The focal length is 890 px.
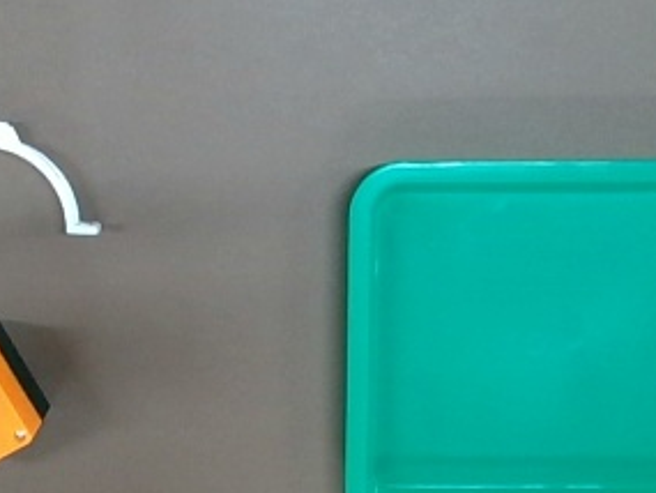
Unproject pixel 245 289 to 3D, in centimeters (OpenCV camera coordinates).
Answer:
(-6.0, 3.0, 63.2)

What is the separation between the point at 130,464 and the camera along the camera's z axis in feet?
2.120

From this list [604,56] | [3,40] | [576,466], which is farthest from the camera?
[576,466]

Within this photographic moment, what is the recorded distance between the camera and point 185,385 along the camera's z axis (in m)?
0.640

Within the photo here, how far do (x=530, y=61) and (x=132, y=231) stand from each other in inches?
11.73

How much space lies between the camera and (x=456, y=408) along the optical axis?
66.1 centimetres

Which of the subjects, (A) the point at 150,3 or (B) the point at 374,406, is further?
(B) the point at 374,406

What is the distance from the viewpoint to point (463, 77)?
0.622m

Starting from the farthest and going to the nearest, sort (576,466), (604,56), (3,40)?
1. (576,466)
2. (604,56)
3. (3,40)

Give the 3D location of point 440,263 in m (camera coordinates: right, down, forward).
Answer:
(0.077, 0.012, 0.642)

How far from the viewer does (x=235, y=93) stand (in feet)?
1.995

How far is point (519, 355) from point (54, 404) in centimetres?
33.6

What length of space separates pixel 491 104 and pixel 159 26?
0.765ft

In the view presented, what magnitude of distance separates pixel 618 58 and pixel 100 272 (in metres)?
0.386

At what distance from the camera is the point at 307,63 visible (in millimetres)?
610

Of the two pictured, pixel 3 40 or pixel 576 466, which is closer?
pixel 3 40

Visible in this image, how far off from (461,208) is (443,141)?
0.049 meters

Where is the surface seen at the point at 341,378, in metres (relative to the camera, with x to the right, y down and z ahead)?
(0.008, 0.095, 0.650)

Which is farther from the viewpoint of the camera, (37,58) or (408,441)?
(408,441)

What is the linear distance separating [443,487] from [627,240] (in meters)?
0.219

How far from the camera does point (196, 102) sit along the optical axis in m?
0.607

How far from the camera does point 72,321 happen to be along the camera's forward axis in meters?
0.624

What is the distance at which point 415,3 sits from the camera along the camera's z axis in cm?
61.0
